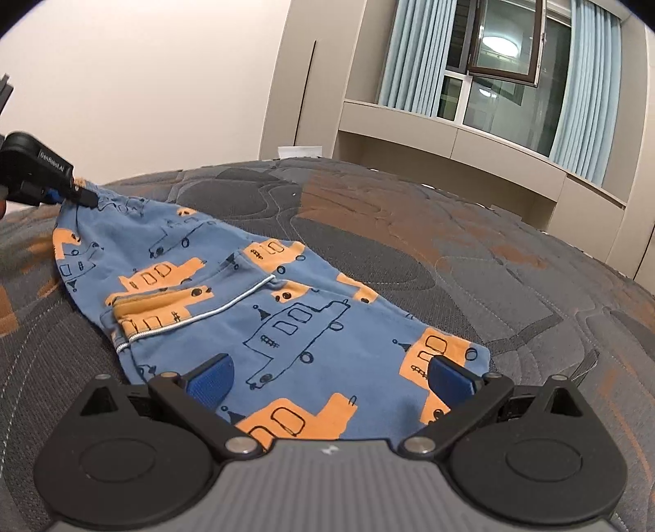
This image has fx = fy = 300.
Between the point at [376, 28] and the point at [365, 184], the nearer to the camera turns out to be the point at [365, 184].
Of the two, the point at [207, 75] and the point at [466, 266], the one nearest the camera is the point at [466, 266].
The scene depth at the point at [327, 114] is 5 feet.
